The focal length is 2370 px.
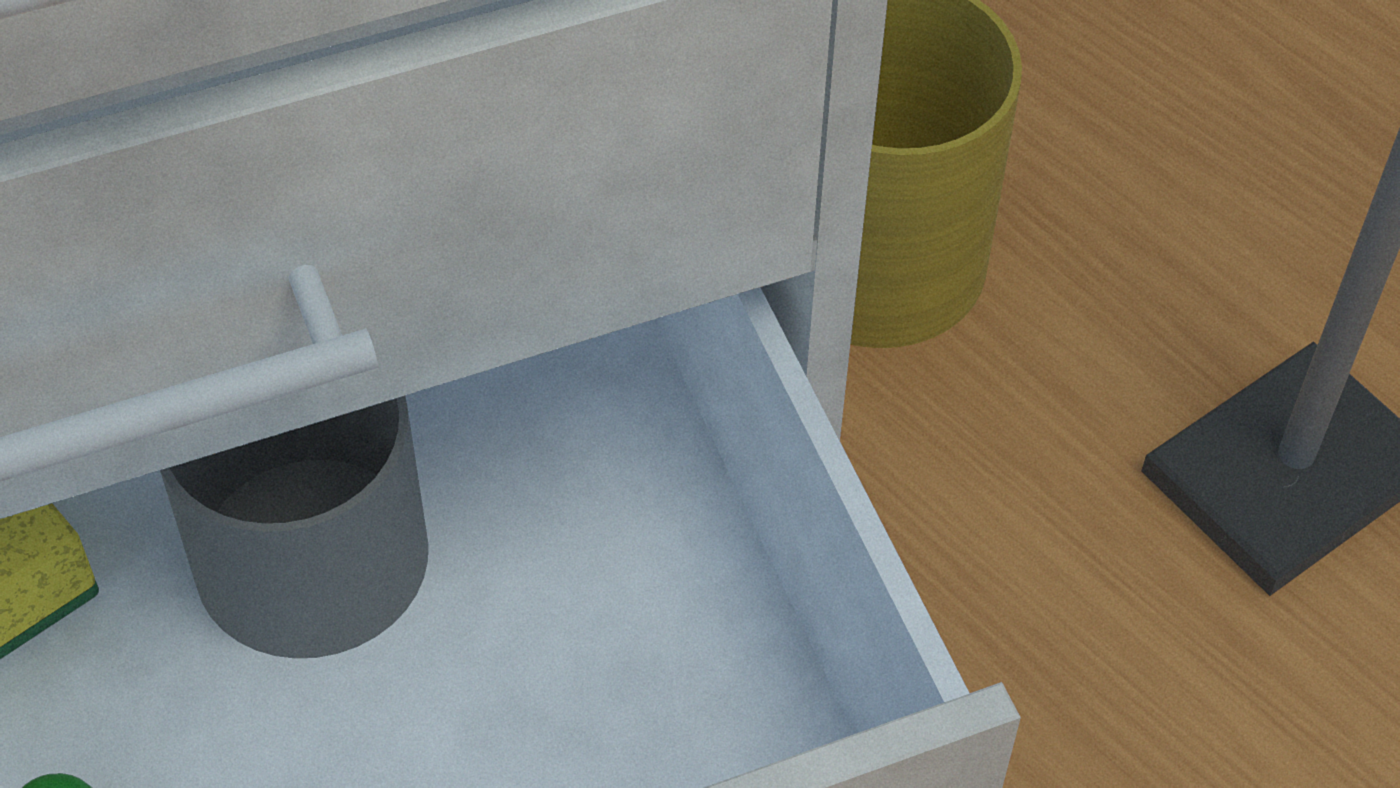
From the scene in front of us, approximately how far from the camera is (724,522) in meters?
0.85

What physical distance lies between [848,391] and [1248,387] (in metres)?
0.15

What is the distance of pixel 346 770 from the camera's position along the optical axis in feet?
2.60

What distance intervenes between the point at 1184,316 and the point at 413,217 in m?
0.40

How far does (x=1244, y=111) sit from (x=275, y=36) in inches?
21.32

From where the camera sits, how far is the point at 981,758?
2.205 ft

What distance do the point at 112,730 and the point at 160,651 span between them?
0.03 m

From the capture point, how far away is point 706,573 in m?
0.84

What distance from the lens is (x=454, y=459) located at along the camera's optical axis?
865 millimetres

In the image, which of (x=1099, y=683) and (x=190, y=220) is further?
(x=1099, y=683)

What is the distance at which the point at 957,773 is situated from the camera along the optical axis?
2.212 ft

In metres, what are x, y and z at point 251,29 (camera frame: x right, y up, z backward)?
(-0.106, 0.086, -0.560)

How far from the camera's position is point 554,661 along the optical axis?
81.8cm

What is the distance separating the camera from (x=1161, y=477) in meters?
0.88

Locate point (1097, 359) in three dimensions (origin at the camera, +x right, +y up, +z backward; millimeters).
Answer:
(154, 13, -918)

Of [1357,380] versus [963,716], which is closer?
[963,716]

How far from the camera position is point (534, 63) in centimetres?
60.6

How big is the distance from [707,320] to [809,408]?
0.287 feet

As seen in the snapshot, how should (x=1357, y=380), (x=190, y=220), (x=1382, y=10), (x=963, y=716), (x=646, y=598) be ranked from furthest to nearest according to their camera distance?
(x=1382, y=10) → (x=1357, y=380) → (x=646, y=598) → (x=963, y=716) → (x=190, y=220)

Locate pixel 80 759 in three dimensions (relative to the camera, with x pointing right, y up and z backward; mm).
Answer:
(-207, -122, -794)

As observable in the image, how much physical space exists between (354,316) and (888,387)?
30.2 cm

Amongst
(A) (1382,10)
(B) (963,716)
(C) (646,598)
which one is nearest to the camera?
(B) (963,716)
